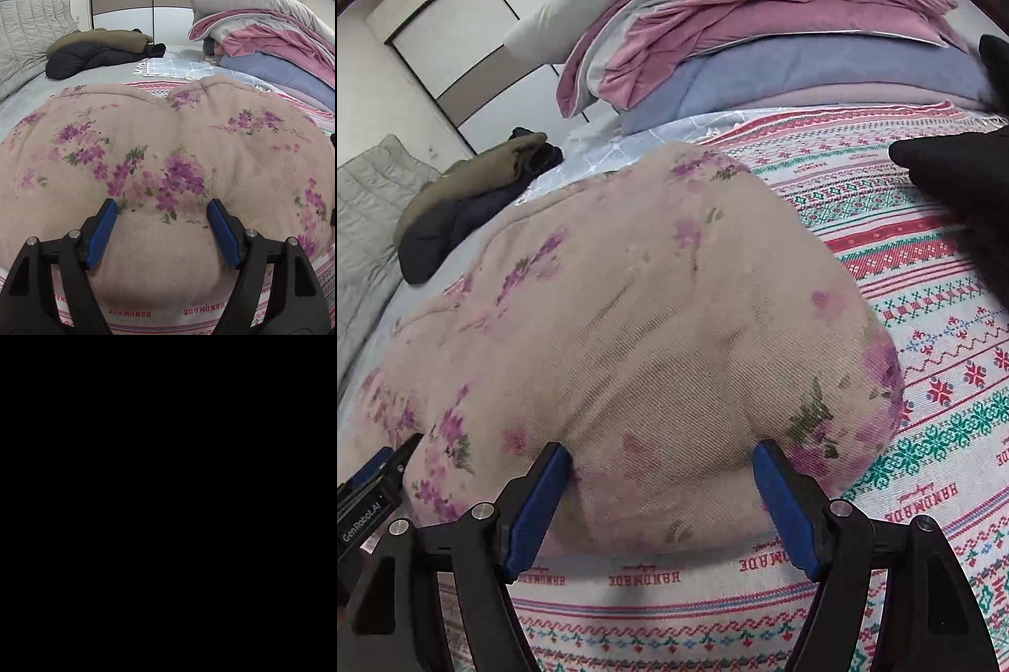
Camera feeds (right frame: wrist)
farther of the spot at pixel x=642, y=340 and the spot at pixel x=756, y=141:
The spot at pixel x=756, y=141
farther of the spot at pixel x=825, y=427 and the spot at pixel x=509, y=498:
The spot at pixel x=825, y=427
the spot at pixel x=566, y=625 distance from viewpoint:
0.118m
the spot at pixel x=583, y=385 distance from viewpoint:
0.112m
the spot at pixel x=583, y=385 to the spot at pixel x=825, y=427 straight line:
0.086m
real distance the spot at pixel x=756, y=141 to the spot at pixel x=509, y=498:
0.460m
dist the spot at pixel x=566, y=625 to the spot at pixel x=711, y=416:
0.156m
